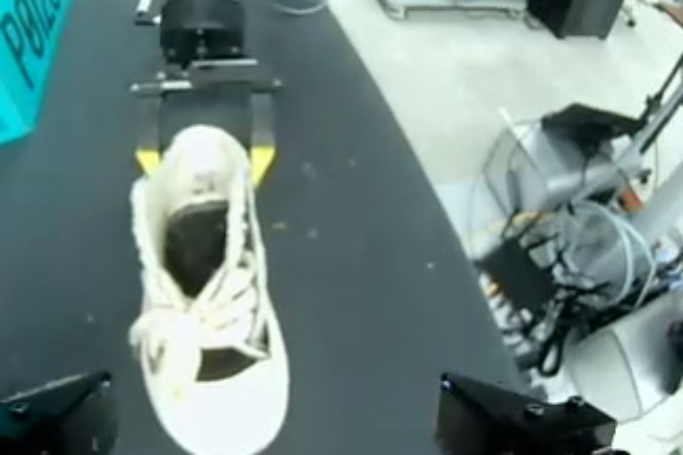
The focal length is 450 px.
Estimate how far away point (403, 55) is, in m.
1.676
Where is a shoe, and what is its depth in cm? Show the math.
Position in the image: (207, 340)
Edge pixels: (143, 307), (266, 284)
Apparent size = sqrt((266 - 143)^2 + (307 - 284)^2) = 125 px
True size ≈ 7.6 cm
Distance from the camera = focal length * true size / apparent size = 450 * 7.6 / 125 = 27.4 cm
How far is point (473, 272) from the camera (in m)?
0.351
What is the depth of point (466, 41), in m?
1.744
